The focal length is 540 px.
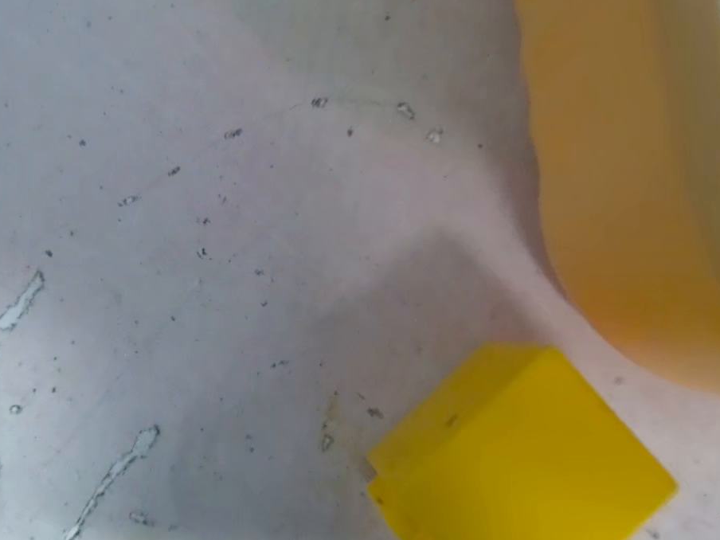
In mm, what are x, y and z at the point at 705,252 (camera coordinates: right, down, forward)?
(41, -2, 77)

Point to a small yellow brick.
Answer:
[518, 487]

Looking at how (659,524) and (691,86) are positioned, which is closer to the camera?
(691,86)

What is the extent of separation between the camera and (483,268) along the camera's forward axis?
136 mm

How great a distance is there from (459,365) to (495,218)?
1.32 inches

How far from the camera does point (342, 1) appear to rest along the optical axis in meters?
0.136

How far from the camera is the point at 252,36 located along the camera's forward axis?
13.1cm

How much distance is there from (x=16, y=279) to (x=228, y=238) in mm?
53

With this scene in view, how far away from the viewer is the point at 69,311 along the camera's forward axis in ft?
0.386

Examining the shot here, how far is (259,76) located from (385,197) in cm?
4.1

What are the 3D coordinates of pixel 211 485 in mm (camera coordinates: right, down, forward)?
(-35, 47, 121)

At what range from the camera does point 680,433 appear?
0.141 m

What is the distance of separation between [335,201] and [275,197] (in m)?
0.014

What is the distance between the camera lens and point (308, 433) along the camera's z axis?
0.413 ft

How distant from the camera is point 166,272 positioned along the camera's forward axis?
0.123m

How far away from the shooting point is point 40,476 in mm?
113
